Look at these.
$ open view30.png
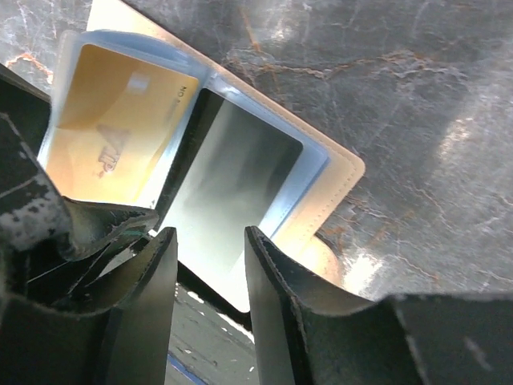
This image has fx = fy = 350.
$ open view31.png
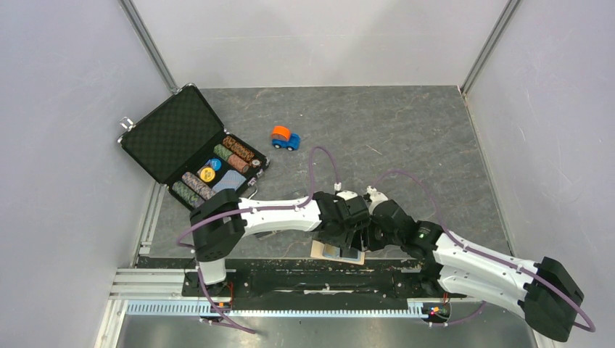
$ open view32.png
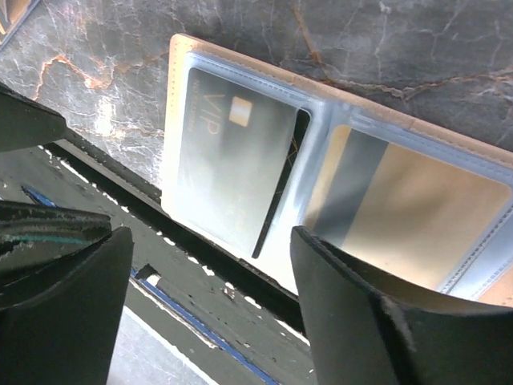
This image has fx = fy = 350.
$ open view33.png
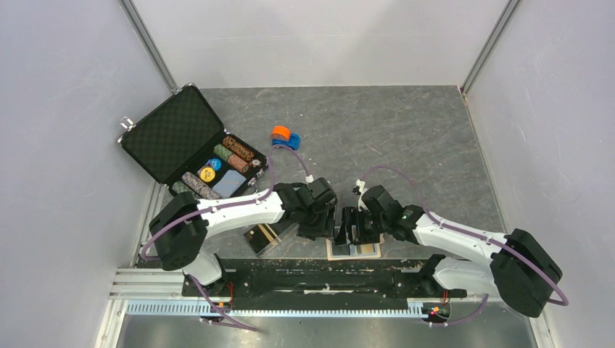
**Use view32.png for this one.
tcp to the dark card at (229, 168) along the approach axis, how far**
3.0 cm

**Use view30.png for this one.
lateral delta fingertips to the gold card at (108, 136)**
left: 4.8 cm

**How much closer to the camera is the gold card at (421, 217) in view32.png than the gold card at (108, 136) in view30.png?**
3.7 cm

